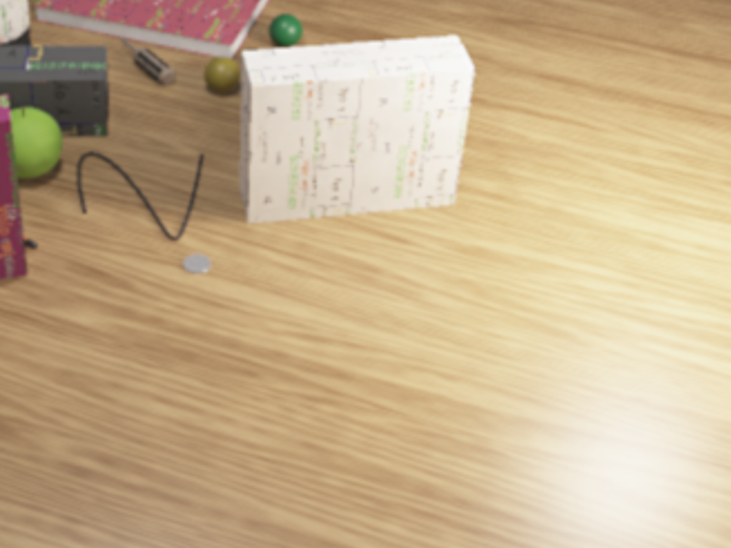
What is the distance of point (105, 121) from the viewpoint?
4.502 feet

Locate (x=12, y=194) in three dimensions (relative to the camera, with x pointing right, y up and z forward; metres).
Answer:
(-0.307, 0.069, 1.157)

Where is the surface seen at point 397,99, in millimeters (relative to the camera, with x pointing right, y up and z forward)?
(30, 162, 1239)

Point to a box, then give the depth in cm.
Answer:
(52, 83), 133.3 cm

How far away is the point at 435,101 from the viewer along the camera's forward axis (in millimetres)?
1251

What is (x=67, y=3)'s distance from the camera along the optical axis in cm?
153.5

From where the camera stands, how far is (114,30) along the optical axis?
4.994 ft

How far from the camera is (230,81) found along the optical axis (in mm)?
1436

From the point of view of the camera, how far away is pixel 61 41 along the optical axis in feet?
4.959

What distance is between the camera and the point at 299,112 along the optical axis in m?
1.223

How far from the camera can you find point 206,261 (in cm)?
125.4
